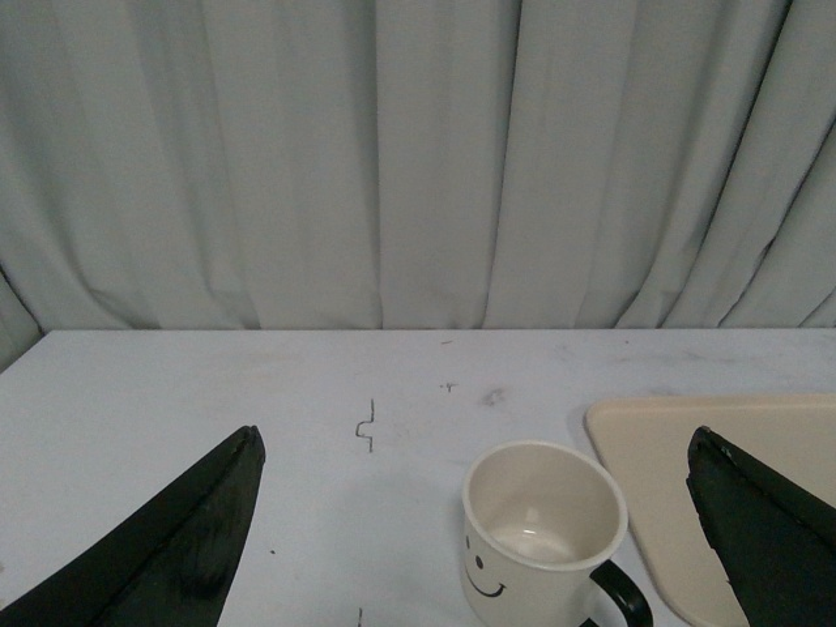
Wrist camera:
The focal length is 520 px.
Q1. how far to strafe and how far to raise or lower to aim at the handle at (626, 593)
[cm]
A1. Right 9.7 centimetres, down 18.1 centimetres.

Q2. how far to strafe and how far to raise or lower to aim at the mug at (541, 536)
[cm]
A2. Right 8.2 centimetres, down 25.7 centimetres.

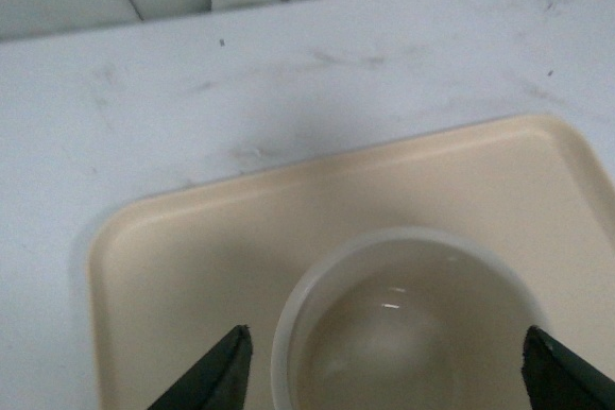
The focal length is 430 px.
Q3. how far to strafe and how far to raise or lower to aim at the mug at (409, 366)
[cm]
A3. Right 2.6 centimetres, down 9.1 centimetres.

